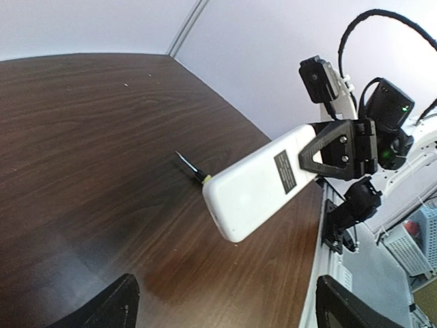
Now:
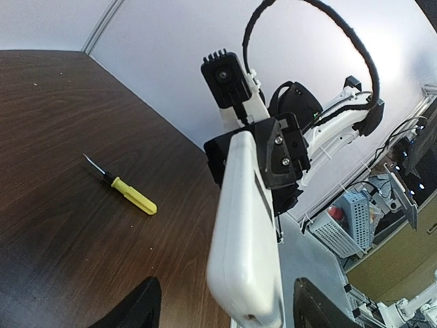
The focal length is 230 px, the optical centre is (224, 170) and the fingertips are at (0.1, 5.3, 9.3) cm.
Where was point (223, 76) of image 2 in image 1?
[314, 78]
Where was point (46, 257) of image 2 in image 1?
[136, 243]
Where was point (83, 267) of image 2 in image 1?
[171, 256]
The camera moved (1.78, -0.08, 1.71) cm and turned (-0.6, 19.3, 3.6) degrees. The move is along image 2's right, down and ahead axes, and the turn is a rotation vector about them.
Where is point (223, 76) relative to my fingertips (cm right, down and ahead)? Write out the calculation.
In image 1: (314, 78)
Lens distortion: too large to triangulate
Depth: about 19.9 cm
Right of the camera: about -0.1 cm
Down from the camera: about -8.7 cm
From the fingertips = (right, down, depth) - fingertips = (-0.1, -8.7, 19.9) - (0.1, 5.3, 9.3) = (-0.2, -14.0, 10.6) cm
Between the fingers? no
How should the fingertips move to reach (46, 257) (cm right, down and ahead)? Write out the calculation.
In image 1: (136, 243)
Lens distortion: too large to triangulate
Depth: about 18.0 cm
Right of the camera: about -18.8 cm
Down from the camera: about 9.1 cm
From the fingertips = (right, down, depth) - fingertips = (-18.8, 9.1, 18.0) - (0.1, 5.3, 9.3) = (-18.9, 3.8, 8.7) cm
Between the fingers? no
